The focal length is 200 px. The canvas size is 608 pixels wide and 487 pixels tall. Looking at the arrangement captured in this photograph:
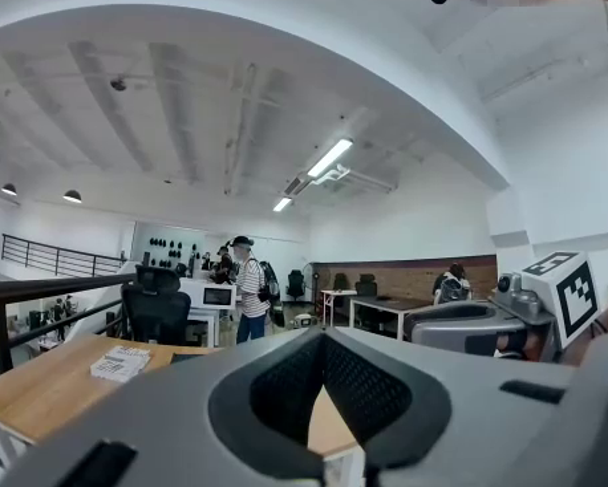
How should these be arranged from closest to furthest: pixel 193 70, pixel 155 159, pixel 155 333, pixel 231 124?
pixel 155 333
pixel 193 70
pixel 231 124
pixel 155 159

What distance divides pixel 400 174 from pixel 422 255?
1.58 meters

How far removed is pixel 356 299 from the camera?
10.995 ft

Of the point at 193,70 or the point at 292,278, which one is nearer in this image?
the point at 193,70

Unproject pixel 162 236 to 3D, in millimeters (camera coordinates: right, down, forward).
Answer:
(-4713, -178, 5981)

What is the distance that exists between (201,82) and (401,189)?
3.71 meters

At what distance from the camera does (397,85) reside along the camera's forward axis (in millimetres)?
806

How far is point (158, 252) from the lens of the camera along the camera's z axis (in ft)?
19.61

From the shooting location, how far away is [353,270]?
182.35 inches

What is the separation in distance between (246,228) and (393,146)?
15.898 ft

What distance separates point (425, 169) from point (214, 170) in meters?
4.91

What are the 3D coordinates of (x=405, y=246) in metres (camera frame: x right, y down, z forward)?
(1.775, 0.059, 3.264)

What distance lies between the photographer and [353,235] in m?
4.63

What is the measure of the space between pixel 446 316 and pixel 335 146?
2767 millimetres

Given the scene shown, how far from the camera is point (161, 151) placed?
4.10 m

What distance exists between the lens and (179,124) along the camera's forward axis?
3.09 metres

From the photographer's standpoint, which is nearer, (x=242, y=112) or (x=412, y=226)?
(x=242, y=112)

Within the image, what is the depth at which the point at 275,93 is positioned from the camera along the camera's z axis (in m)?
2.34

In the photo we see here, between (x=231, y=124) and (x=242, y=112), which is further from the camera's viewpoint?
(x=231, y=124)

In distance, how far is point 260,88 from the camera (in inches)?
85.16

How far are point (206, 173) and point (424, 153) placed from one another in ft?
17.22

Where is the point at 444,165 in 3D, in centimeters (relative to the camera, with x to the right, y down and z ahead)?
(216.1, -120.3, 255.8)

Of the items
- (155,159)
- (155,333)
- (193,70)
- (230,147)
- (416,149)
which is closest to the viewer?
(155,333)
